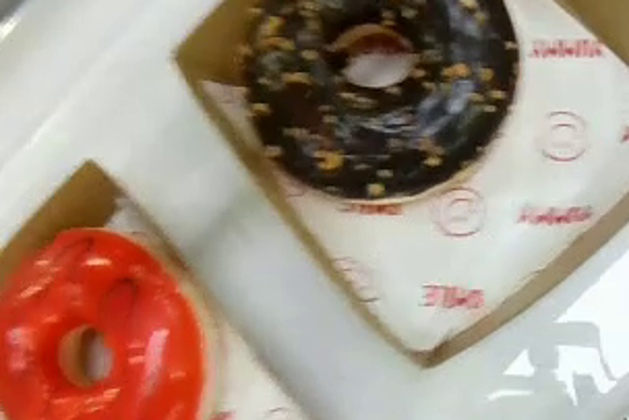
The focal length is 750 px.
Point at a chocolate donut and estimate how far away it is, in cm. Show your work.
Position in the image: (361, 143)
Edge pixels: (247, 89), (517, 44)
Apparent size = √((517 − 247)² + (89 − 44)²) = 274 px
Physical size ≈ 8.8 cm
Distance from the camera = focal length × physical size / apparent size = 750 × 8.8 / 274 = 24.1 cm
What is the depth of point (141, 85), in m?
0.287
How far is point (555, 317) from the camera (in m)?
0.233
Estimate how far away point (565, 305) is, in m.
0.233
